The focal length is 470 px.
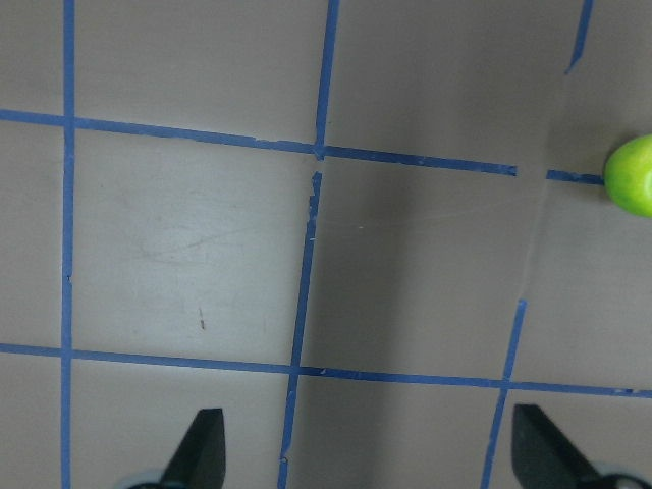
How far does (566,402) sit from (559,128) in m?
0.313

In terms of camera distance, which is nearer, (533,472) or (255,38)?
(533,472)

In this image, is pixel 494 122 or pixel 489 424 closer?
pixel 494 122

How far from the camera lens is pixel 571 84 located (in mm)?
471

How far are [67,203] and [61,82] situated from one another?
114 mm

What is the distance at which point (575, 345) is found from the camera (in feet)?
1.752

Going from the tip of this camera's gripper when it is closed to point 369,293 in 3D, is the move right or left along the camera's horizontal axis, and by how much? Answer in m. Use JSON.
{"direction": "right", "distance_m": 0.031}

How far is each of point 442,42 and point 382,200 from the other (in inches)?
6.36

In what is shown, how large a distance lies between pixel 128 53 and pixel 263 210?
0.191 meters

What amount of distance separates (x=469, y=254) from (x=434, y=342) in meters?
0.105

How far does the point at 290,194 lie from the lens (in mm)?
478

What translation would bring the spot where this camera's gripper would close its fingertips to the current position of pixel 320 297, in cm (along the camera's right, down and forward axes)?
(-2.1, -0.3, 34.3)

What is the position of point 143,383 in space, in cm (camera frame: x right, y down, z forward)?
(-20.1, 14.9, 51.2)

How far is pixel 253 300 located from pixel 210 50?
249 mm

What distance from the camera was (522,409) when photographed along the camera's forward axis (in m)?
0.139

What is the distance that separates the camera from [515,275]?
511 mm

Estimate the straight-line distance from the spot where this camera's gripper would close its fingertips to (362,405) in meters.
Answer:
0.393

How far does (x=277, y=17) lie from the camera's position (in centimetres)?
44.1

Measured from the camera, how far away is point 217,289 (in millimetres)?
494

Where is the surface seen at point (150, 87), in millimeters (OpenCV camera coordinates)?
(-169, -151, 448)

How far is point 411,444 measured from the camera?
1.797ft

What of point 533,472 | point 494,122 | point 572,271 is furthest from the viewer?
point 572,271

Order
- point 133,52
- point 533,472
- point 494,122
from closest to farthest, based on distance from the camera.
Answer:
point 533,472 → point 133,52 → point 494,122

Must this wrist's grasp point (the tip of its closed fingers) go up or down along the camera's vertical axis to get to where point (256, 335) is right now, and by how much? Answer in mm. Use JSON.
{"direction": "down", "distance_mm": 38}

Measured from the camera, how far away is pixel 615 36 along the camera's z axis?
0.463m

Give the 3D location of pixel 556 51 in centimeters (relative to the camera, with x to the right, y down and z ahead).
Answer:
(22.4, -19.2, 46.3)

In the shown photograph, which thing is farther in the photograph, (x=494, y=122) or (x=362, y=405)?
(x=362, y=405)
